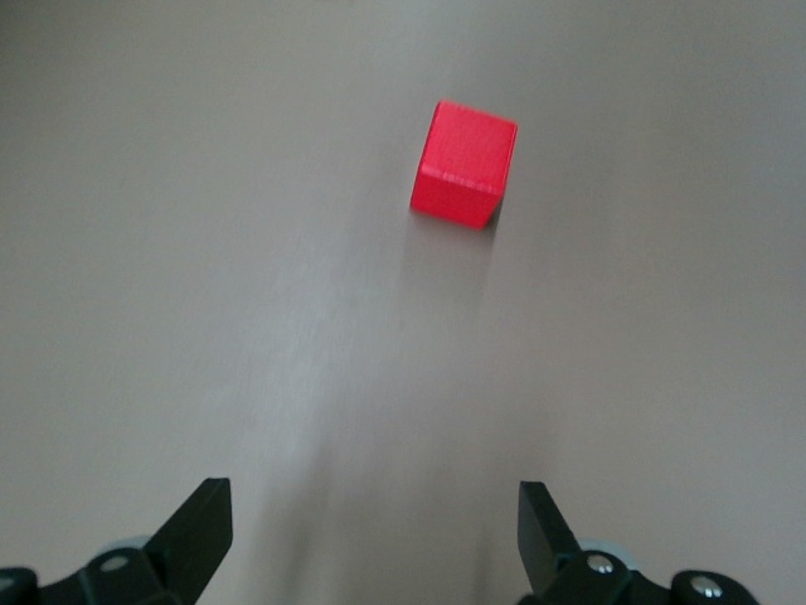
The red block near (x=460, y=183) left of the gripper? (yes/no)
No.
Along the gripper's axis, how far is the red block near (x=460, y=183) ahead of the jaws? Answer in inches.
4.6 inches.
